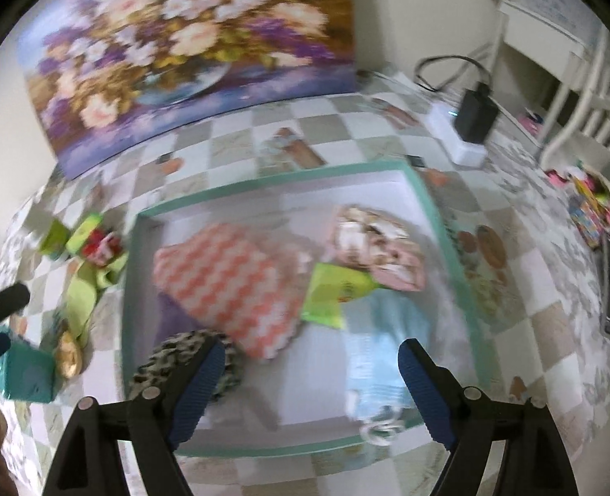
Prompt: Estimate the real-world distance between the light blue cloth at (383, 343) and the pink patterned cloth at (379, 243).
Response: From the light blue cloth at (383, 343) to the pink patterned cloth at (379, 243) it is 7.8 cm.

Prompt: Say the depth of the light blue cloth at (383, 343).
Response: The light blue cloth at (383, 343) sits 15.5 cm from the camera.

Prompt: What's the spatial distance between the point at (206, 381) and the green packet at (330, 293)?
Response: A string stretched from the point at (206, 381) to the green packet at (330, 293) would measure 11.6 cm.

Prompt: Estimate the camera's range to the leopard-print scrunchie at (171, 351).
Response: The camera's distance to the leopard-print scrunchie at (171, 351) comes out to 15.2 cm.

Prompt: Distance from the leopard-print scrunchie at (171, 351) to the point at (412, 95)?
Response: Measured in 3D, the distance from the point at (412, 95) to the leopard-print scrunchie at (171, 351) is 50.0 cm.

